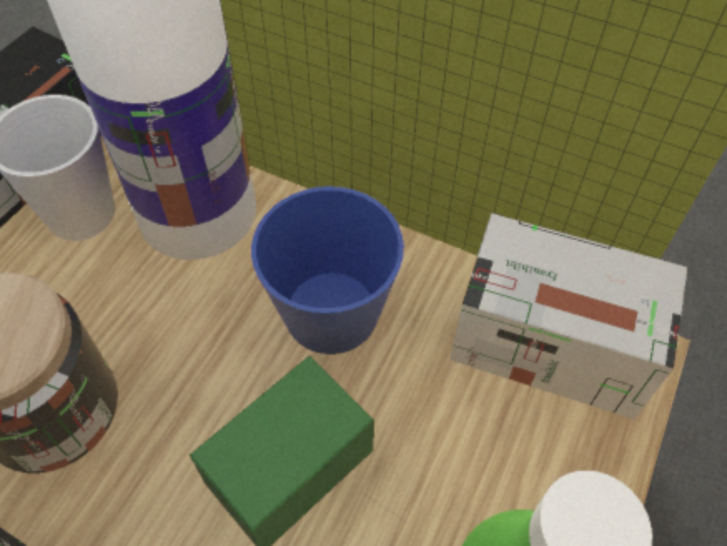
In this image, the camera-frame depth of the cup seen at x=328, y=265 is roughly 52.1 centimetres.
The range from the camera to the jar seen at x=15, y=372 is 37.8 centimetres.
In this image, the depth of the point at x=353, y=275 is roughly 52.3 centimetres.
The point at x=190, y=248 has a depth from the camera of 52.6 centimetres.
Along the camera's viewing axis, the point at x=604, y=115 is 81.8 centimetres out.
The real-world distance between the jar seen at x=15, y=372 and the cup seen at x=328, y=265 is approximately 21.5 centimetres.
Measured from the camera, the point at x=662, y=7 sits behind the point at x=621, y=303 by 25.6 centimetres.
